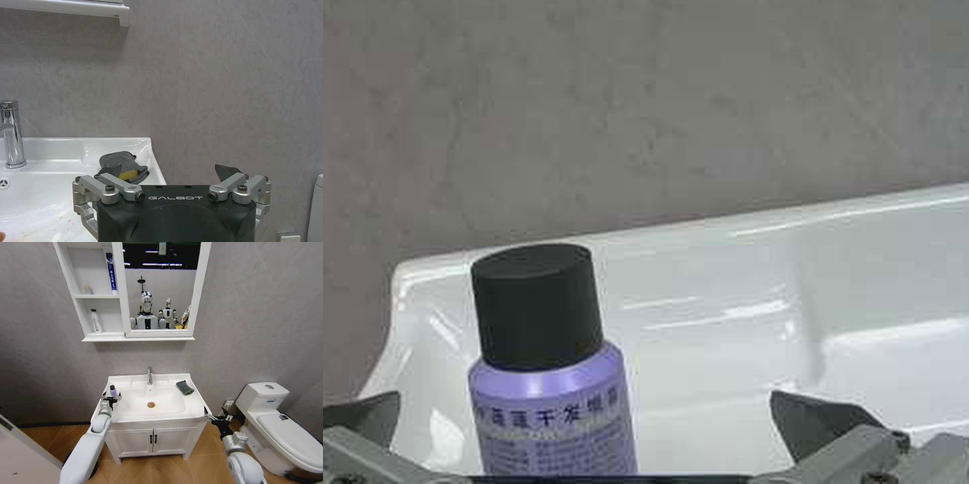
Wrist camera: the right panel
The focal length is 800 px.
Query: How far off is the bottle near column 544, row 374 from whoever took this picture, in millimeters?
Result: It's about 208 millimeters away.
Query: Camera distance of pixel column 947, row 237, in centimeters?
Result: Depth: 44.3 centimeters.
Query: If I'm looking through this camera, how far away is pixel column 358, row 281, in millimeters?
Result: 460 millimeters, roughly.
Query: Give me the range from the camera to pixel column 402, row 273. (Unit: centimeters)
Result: About 43.0 centimeters from the camera.
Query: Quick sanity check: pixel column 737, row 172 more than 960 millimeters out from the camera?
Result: no
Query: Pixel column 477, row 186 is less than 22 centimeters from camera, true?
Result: no
